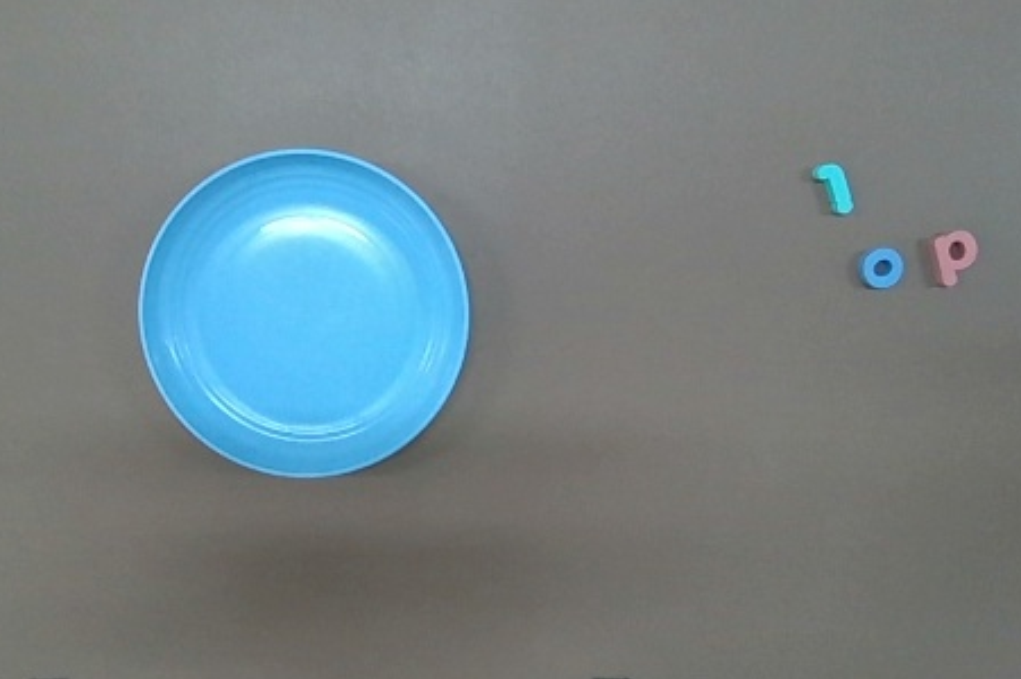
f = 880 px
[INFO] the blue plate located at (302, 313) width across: 198 mm
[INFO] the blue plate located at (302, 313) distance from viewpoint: 543 mm
